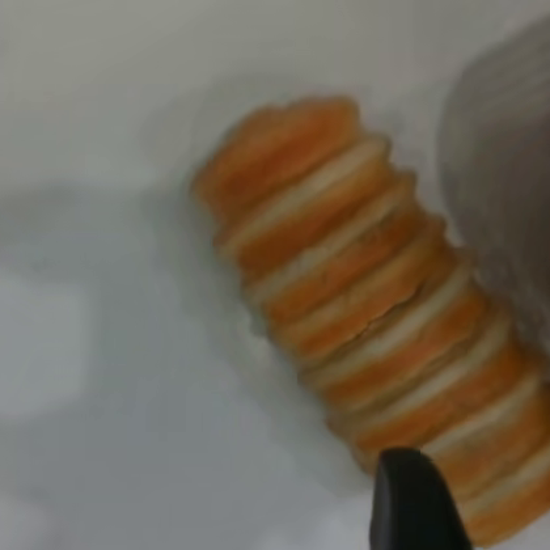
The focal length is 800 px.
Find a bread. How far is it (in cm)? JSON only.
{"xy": [415, 360], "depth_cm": 22.7}
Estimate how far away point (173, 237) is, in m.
0.264
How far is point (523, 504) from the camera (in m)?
0.236
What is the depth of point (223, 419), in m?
0.268
